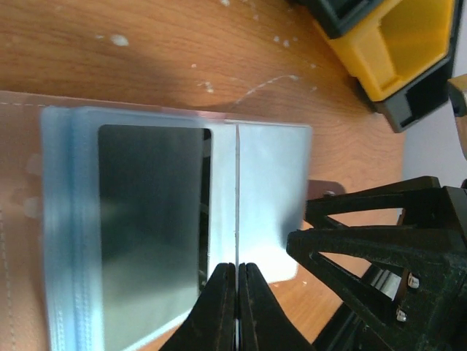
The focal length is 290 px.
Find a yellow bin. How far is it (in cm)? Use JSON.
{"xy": [401, 39], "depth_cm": 26.5}
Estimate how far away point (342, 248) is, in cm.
14.2
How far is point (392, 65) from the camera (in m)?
0.27
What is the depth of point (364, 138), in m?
0.36
